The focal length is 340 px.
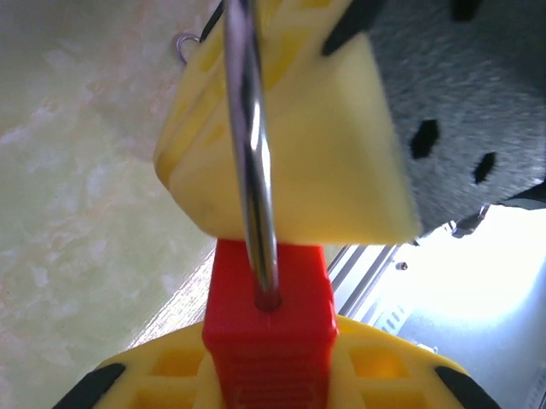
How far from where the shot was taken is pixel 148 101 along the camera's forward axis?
24.9 cm

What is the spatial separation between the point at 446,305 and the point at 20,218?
465mm

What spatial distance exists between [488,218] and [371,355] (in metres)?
0.501

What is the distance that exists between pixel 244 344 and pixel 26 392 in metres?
0.252

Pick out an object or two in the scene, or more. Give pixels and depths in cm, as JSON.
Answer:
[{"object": "steel shackle", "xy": [251, 153], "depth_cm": 4.5}]

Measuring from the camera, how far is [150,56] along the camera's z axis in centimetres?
24.8

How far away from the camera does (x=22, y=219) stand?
0.215 m

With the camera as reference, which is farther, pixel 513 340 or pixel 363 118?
pixel 513 340

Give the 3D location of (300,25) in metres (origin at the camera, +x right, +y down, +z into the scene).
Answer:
(0.004, -0.026, 0.048)

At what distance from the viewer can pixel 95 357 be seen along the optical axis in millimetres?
239

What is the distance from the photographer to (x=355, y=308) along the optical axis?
356 millimetres

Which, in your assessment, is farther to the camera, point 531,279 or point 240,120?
point 531,279

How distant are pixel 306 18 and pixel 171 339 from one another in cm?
6.7

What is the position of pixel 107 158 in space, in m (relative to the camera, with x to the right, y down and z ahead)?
(-0.118, -0.033, 0.238)

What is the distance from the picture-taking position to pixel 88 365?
0.778 feet

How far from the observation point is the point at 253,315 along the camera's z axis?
5.5 centimetres

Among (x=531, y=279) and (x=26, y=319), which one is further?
(x=531, y=279)

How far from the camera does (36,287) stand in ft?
0.724
